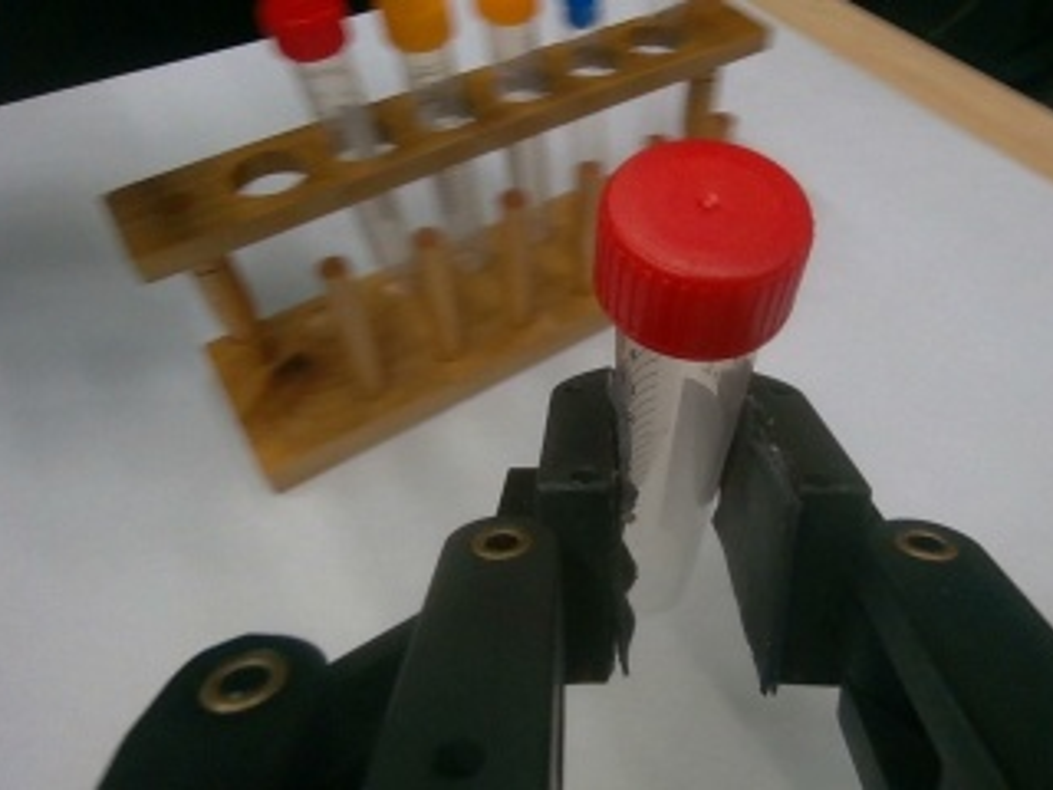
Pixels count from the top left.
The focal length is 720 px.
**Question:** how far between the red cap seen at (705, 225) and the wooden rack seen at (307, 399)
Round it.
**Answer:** approx. 22 cm

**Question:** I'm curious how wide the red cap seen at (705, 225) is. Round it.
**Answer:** approx. 2 cm

